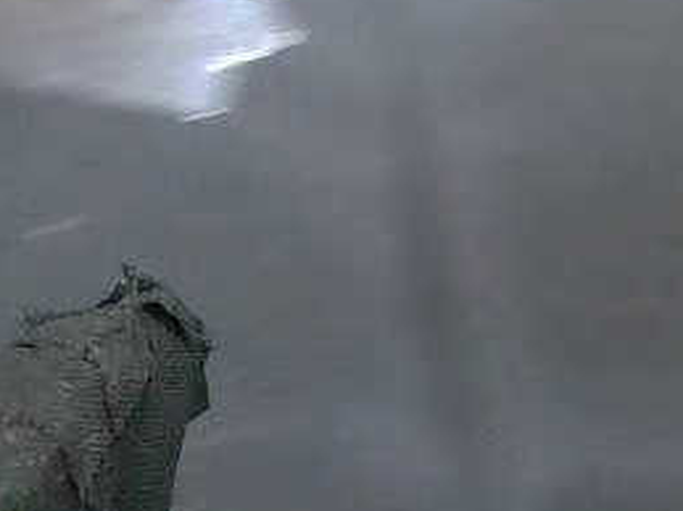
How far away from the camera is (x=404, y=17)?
22.2cm

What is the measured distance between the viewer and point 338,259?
0.563ft

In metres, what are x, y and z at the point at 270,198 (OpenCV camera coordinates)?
(-0.011, -0.009, 0.177)

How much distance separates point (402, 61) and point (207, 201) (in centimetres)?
5.8

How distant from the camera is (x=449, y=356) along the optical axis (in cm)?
16.3

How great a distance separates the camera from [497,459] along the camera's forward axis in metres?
0.152

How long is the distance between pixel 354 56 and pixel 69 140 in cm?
6.0

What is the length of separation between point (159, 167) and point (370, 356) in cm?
4.6

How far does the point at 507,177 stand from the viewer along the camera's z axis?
0.195 metres

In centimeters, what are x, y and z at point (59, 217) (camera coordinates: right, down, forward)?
(-4.1, -0.6, 16.3)

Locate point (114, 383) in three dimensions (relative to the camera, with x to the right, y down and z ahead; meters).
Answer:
(-0.017, 0.010, 0.084)

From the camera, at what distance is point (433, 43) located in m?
0.218

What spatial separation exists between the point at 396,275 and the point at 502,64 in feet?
0.223

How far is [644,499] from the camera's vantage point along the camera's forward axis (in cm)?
15.3

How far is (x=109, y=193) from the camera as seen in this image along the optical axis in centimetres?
16.9

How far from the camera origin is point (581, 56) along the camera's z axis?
0.229m
